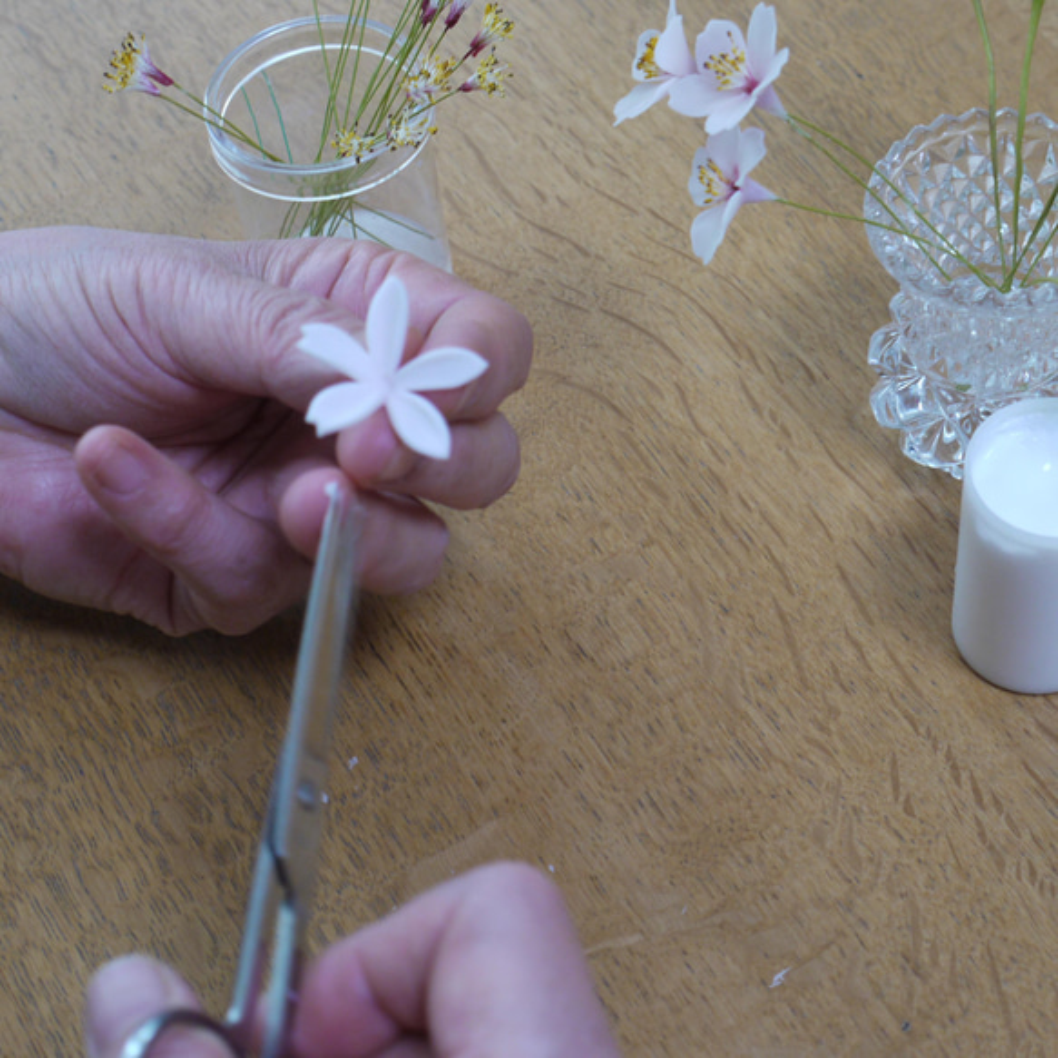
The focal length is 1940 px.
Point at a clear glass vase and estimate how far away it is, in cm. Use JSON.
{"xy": [303, 147], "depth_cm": 49.1}
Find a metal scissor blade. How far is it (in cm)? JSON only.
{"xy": [296, 784], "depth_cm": 33.1}
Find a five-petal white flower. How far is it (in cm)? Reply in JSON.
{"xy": [387, 374], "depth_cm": 37.3}
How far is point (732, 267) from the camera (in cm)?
48.9
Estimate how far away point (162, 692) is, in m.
0.435
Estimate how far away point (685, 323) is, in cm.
48.0
